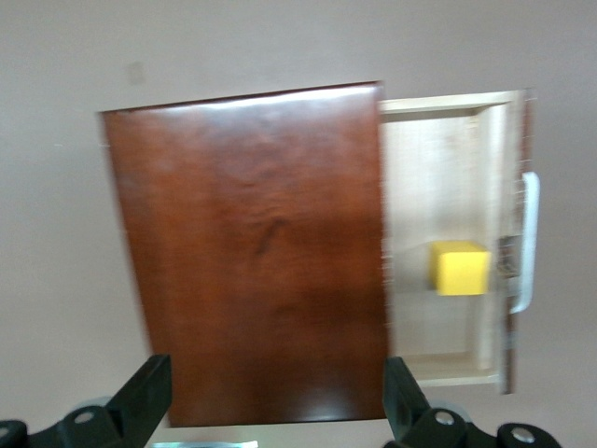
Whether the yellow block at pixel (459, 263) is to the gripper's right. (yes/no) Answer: Yes
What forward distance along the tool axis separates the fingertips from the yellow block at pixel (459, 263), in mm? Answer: 223 mm
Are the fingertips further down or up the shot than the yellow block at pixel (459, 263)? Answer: Down
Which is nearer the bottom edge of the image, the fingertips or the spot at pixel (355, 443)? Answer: The spot at pixel (355, 443)
